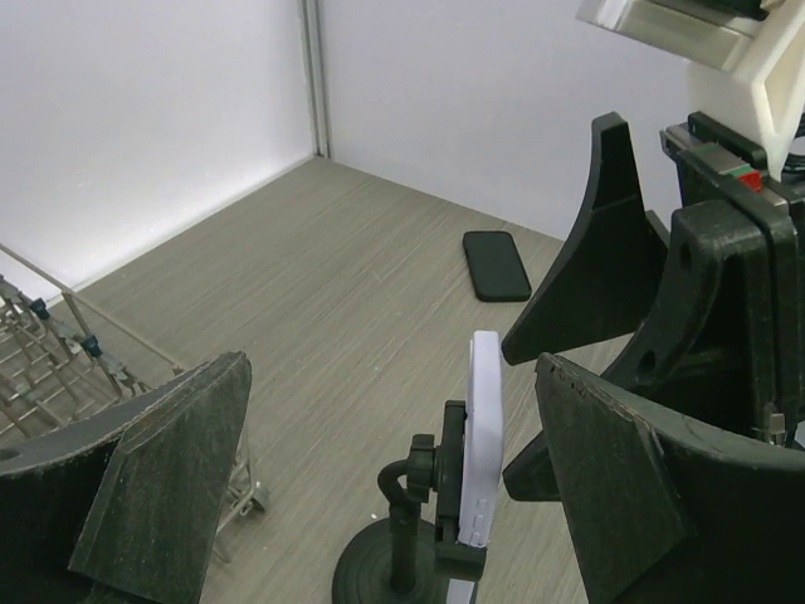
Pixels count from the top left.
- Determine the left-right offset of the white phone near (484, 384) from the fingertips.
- right: 3.7 centimetres
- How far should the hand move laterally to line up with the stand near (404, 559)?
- right: 0.4 centimetres
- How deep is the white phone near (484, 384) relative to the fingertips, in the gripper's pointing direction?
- 2.2 centimetres
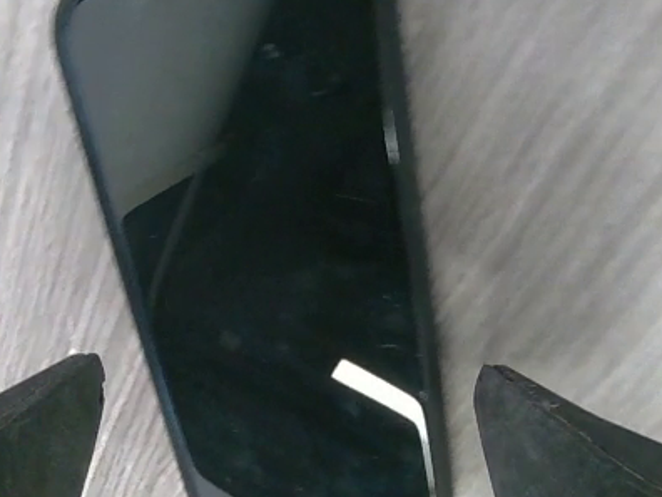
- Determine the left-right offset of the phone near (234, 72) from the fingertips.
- left: 1.1 centimetres
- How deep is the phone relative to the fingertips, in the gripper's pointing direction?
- 4.2 centimetres
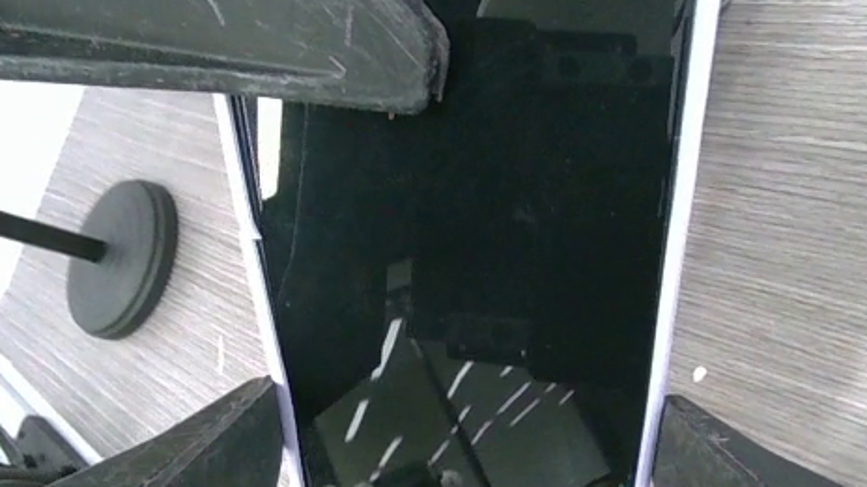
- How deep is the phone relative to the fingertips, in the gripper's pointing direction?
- 0.6 centimetres
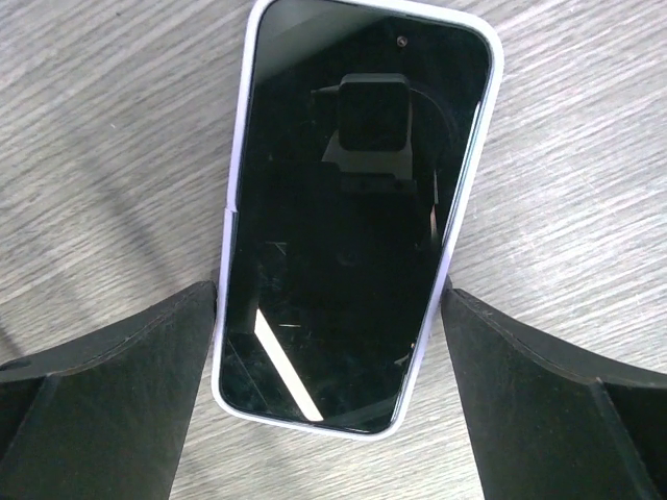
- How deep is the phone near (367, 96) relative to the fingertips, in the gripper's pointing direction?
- 3.3 centimetres
